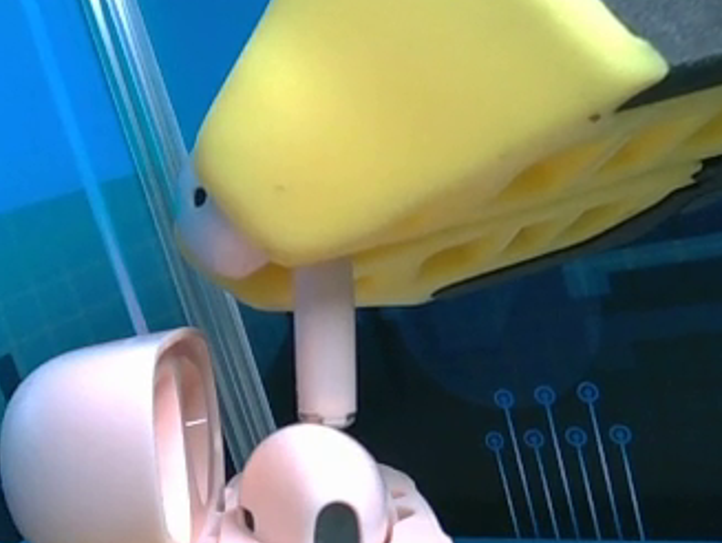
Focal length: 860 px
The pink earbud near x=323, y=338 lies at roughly 8 centimeters from the camera.
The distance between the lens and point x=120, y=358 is 7 centimeters.
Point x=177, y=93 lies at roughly 81 centimeters from the camera.
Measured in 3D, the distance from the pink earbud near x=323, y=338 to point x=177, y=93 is 76 centimeters.
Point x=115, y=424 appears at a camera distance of 6 centimeters.
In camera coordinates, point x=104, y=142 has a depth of 79 centimeters.
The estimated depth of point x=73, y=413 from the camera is 6 centimeters.
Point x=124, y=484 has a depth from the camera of 6 centimeters.
